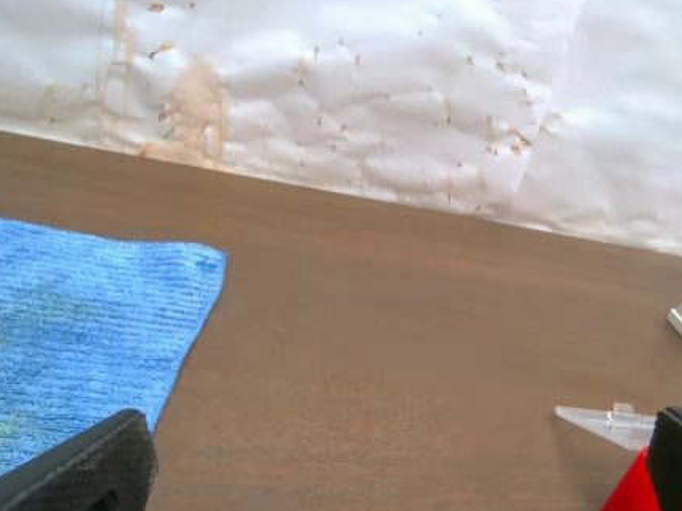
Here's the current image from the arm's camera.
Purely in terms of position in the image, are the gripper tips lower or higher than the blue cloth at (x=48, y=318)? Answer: lower
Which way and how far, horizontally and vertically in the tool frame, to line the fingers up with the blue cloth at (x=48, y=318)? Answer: 23.1 centimeters to the left, 11.0 centimeters down
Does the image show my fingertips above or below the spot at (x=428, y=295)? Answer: below
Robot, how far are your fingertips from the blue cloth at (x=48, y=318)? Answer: 31.8 centimeters
